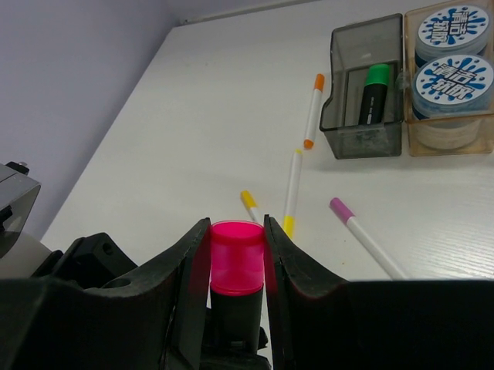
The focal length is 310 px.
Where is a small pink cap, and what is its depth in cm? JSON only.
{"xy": [342, 211], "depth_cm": 32.7}
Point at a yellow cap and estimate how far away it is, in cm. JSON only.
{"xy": [248, 200], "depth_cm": 38.7}
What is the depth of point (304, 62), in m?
0.471
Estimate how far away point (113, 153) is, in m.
0.580
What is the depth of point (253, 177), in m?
0.409
